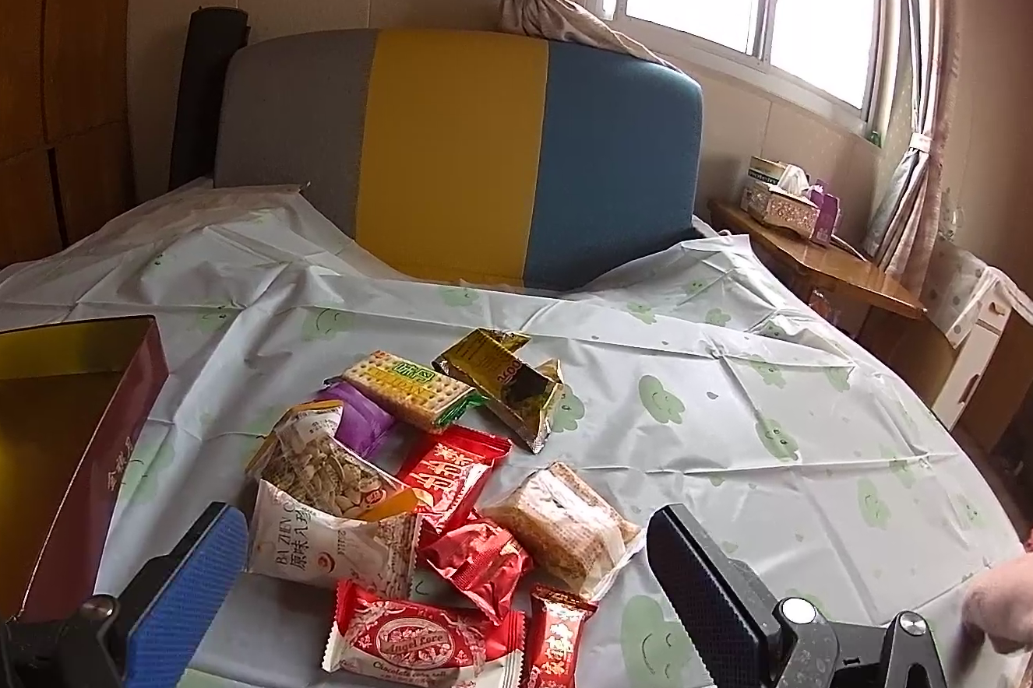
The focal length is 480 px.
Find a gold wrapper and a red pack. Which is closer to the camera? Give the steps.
Gold wrapper: at (520, 392), depth ≈ 35.4 cm
Red pack: at (451, 466), depth ≈ 29.7 cm
Depths: 29.7 < 35.4
Closer: red pack
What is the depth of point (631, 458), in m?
0.336
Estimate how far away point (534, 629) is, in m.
0.208
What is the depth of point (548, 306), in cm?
52.1
